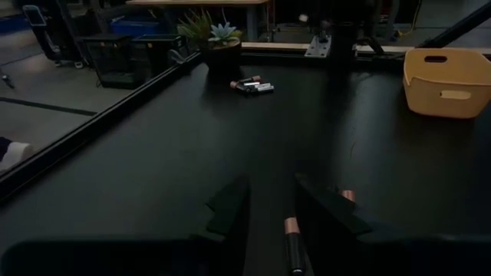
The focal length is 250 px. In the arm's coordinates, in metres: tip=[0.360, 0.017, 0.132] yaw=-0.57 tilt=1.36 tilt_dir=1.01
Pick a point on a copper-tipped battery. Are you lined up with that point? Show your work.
Copper-tipped battery: at (291, 239)
Where the gripper would land if lowered straight down: below the picture
Gap right in the picture ~ 0.026 m
Gap up in the picture ~ 0.057 m
Picture right, in the arm's axes = (cos(yaw), sin(yaw)) = (cos(-0.57), sin(-0.57)) = (0.842, -0.540)
Picture up, in the arm's axes = (-sin(yaw), cos(yaw)) = (0.540, 0.842)
Move = gap right * picture right + gap up * picture up = 0.026 * (0.842, -0.540) + 0.057 * (0.540, 0.842) = (0.053, 0.034) m
Goal = tip + move = (0.360, 0.017) + (0.053, 0.034) = (0.413, 0.051) m
Length of the move = sqrt(0.053**2 + 0.034**2) = 0.063 m
Lined up (within 0.02 m)? 0.063 >= 0.02, so no
